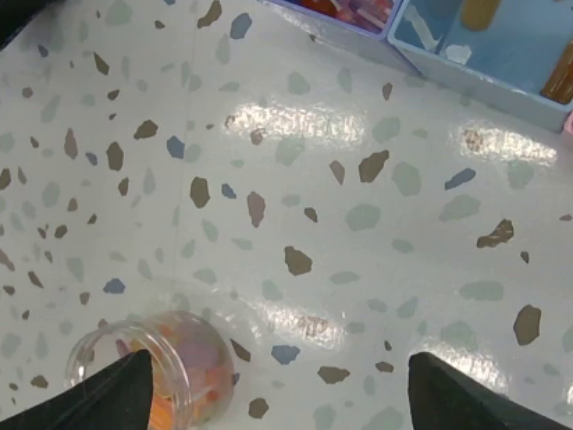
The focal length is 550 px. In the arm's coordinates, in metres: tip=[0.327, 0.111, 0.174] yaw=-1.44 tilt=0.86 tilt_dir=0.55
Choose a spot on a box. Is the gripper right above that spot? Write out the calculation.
Box: pixel (502, 64)
Going straight down, the gripper lands at: (410, 300)
Gap right in the picture ≈ 0.043 m
Gap up in the picture ≈ 0.115 m
Picture right, in the arm's axes = (cos(yaw), sin(yaw)) = (cos(-1.44), sin(-1.44)) = (0.130, -0.991)
Picture up, in the arm's axes = (-sin(yaw), cos(yaw)) = (0.991, 0.130)
Move = gap right × picture right + gap up × picture up = 0.043 × (0.130, -0.991) + 0.115 × (0.991, 0.130) = (0.120, -0.028) m
Goal = tip + move = (0.327, 0.111) + (0.120, -0.028) = (0.447, 0.083) m
Distance to move = √(0.120² + (-0.028)²) = 0.123 m
Lined up (within 0.02 m)? 0.123 ≥ 0.02, so no
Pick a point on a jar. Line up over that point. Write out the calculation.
Jar: pixel (191, 354)
Going straight down, the gripper lands at: (410, 300)
Gap right in the picture ≈ -0.119 m
Gap up in the picture ≈ -0.034 m
Picture right, in the arm's axes = (cos(yaw), sin(yaw)) = (cos(-1.44), sin(-1.44)) = (0.130, -0.991)
Picture up, in the arm's axes = (-sin(yaw), cos(yaw)) = (0.991, 0.130)
Move = gap right × picture right + gap up × picture up = -0.119 × (0.130, -0.991) + (-0.034) × (0.991, 0.130) = (-0.049, 0.114) m
Goal = tip + move = (0.327, 0.111) + (-0.049, 0.114) = (0.278, 0.225) m
Distance to move = √((-0.049)² + 0.114²) = 0.124 m
Lined up already (within 0.02 m)? 0.124 ≥ 0.02, so no
